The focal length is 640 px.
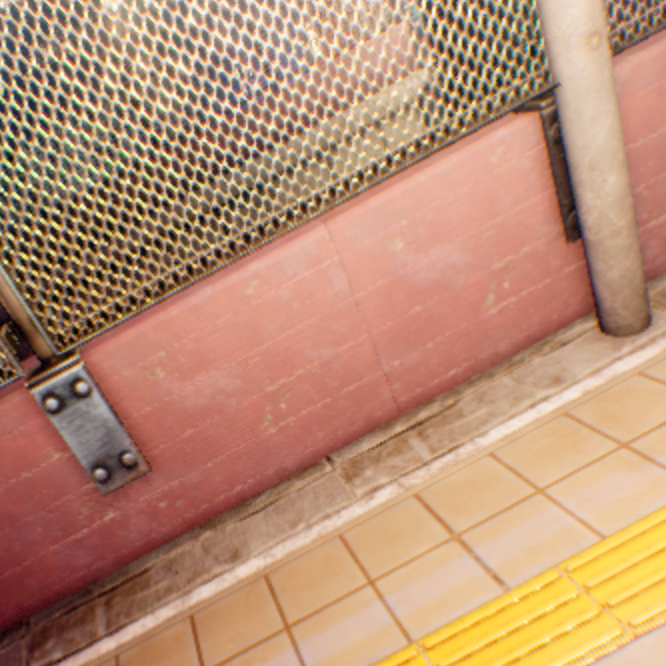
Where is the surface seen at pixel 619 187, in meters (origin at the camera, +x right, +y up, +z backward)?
(1.08, 0.53, -2.81)

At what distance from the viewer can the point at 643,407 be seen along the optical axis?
2.61m

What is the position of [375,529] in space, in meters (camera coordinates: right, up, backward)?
(0.16, -0.79, -2.49)

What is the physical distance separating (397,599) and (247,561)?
2.45ft

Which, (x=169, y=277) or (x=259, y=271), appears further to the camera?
(x=259, y=271)

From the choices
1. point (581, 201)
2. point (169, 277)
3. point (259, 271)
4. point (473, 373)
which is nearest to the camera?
point (169, 277)

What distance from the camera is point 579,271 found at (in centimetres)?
322

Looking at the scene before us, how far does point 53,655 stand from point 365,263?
2.15 m

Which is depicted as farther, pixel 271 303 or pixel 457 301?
pixel 457 301

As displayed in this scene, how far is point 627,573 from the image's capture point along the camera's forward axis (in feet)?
6.31

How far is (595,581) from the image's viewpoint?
1922 millimetres

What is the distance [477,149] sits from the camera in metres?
2.90

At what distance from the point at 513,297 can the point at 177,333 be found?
1.54 meters

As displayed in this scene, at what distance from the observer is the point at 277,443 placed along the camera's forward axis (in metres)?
2.90

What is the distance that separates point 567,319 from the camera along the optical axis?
3.27 meters

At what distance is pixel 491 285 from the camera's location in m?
3.08

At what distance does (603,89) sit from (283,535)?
2.08m

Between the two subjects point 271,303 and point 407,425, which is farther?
point 407,425

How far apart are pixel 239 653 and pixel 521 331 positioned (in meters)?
1.97

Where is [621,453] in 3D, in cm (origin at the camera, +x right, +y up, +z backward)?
(102, -45, -241)

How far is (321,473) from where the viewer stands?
2.90 meters

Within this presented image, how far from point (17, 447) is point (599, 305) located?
259 cm

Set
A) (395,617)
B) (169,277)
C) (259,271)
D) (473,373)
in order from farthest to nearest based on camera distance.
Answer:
(473,373), (259,271), (169,277), (395,617)
